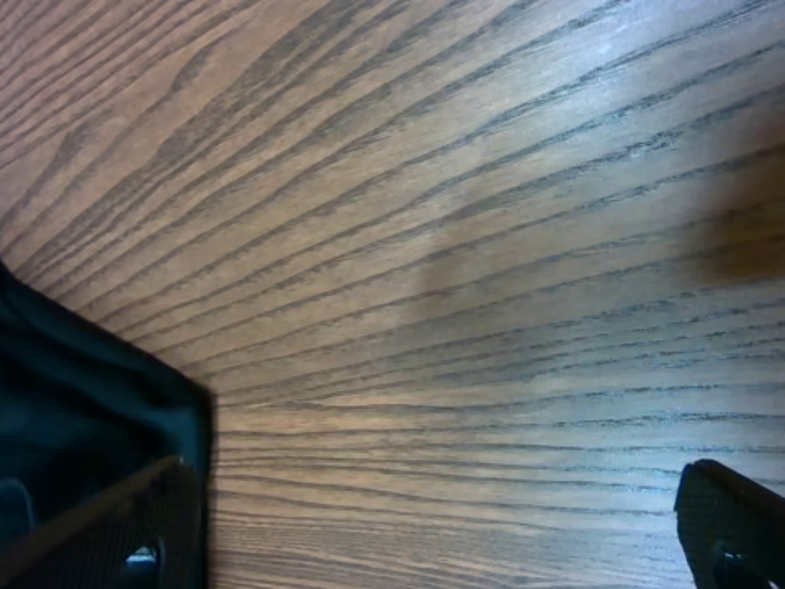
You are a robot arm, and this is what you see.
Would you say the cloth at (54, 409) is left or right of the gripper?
left
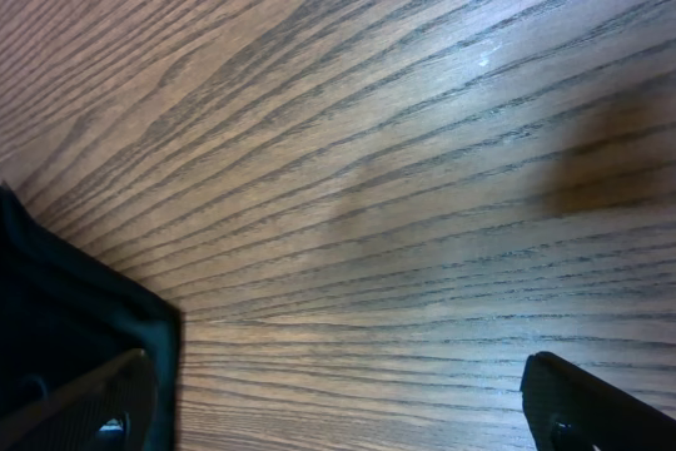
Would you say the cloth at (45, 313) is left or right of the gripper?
left
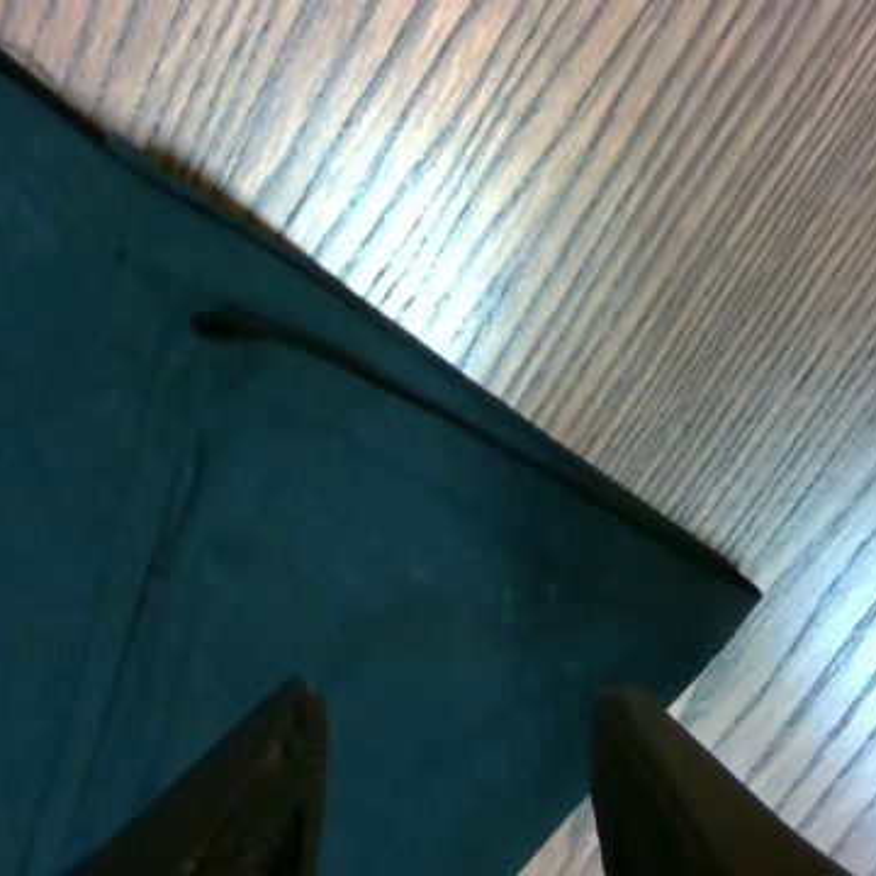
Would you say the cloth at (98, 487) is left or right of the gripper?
left
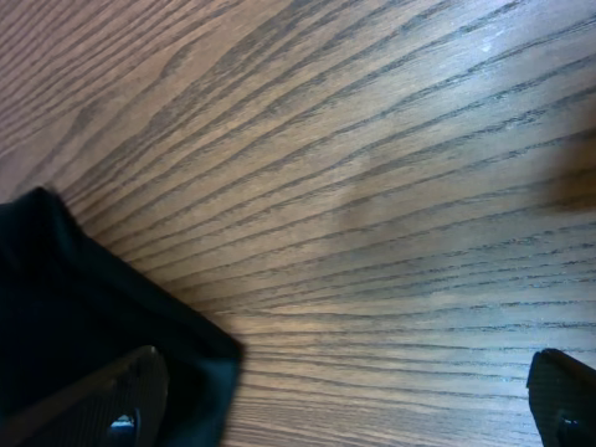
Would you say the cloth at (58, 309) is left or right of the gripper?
left
